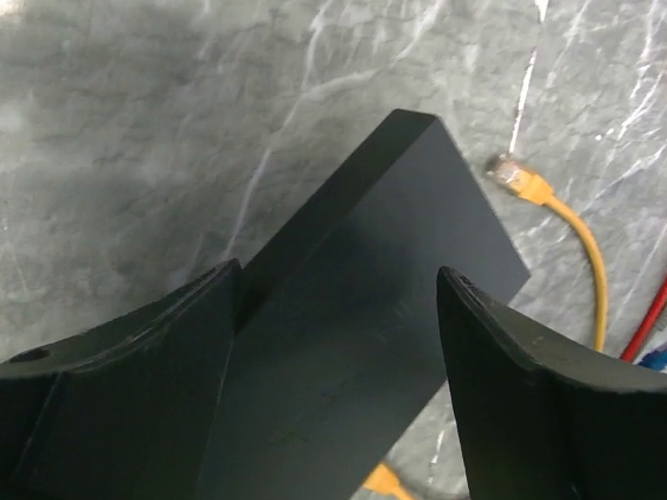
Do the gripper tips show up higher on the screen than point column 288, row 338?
yes
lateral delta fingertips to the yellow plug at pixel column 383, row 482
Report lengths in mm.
19 right
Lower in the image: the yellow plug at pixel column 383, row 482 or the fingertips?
the yellow plug at pixel column 383, row 482
